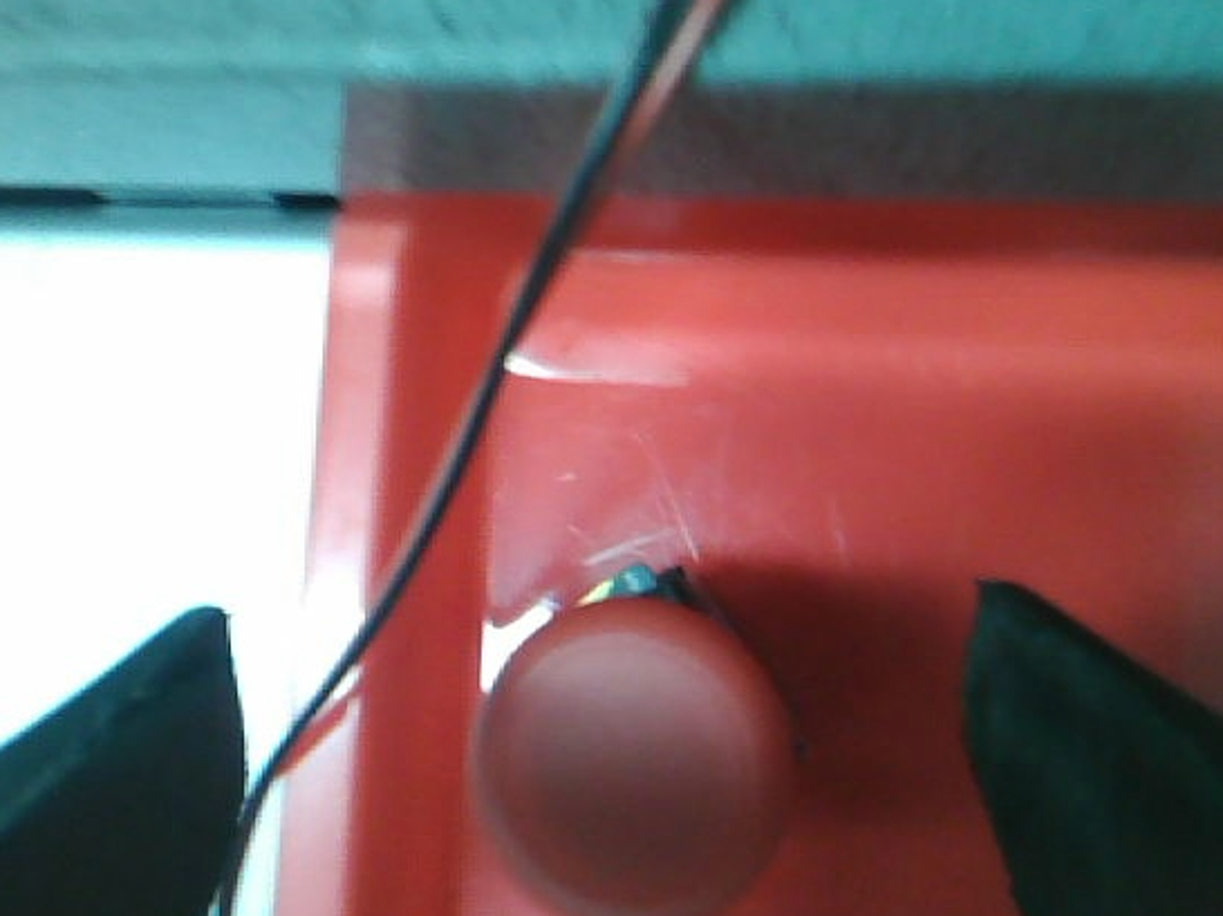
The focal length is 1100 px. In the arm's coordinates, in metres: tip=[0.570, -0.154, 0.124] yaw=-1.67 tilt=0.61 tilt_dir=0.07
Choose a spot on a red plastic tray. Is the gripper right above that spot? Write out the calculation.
Red plastic tray: pixel (854, 410)
Where the gripper would land: (632, 680)
Error right in the picture ≈ 0.034 m
Error up in the picture ≈ 0.046 m
Picture right, in the arm's axes = (cos(yaw), sin(yaw)) = (cos(-1.67), sin(-1.67)) = (-0.099, -0.995)
Picture up, in the arm's axes = (-sin(yaw), cos(yaw)) = (0.995, -0.099)
Move = error right × picture right + error up × picture up = 0.034 × (-0.099, -0.995) + 0.046 × (0.995, -0.099) = (0.042, -0.038) m
New position = tip + move = (0.570, -0.154) + (0.042, -0.038) = (0.612, -0.192) m
Length of the move = √(0.042² + (-0.038)²) = 0.057 m
Lined up (within 0.02 m)? 0.057 ≥ 0.02, so no
